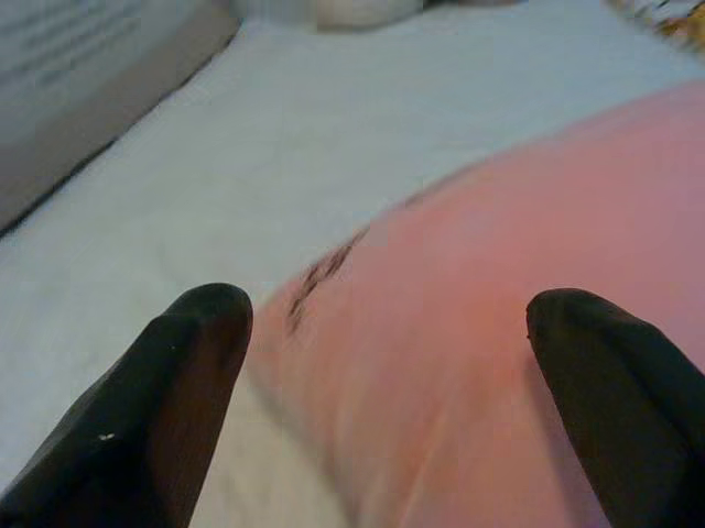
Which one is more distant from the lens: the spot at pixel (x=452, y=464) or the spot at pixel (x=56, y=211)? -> spot at pixel (x=56, y=211)
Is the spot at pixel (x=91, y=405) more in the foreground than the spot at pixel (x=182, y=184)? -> Yes
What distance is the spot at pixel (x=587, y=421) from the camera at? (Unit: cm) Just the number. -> 8.0
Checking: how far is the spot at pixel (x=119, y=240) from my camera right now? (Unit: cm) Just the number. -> 46.4
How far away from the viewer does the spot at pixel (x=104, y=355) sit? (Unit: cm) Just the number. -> 34.5
